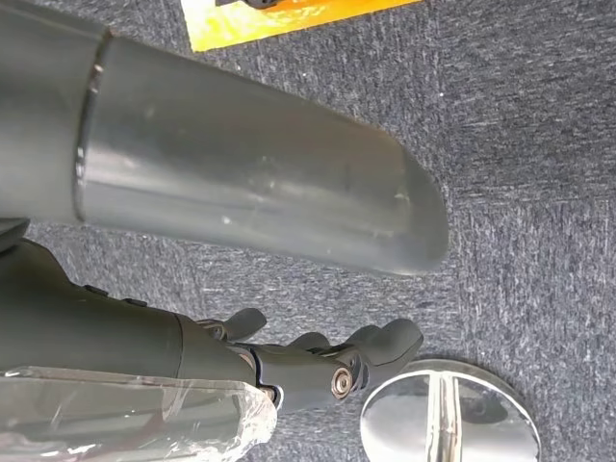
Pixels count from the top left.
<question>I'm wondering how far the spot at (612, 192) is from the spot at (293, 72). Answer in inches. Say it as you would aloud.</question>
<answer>nineteen inches</answer>
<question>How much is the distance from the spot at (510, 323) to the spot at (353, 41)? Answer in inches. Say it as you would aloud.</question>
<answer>twenty inches</answer>
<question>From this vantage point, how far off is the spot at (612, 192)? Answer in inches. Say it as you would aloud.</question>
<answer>twenty-two inches</answer>
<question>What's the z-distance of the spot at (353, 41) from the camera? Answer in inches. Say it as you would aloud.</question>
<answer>twenty-four inches</answer>
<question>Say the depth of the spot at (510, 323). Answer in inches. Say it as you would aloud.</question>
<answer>twenty-six inches</answer>
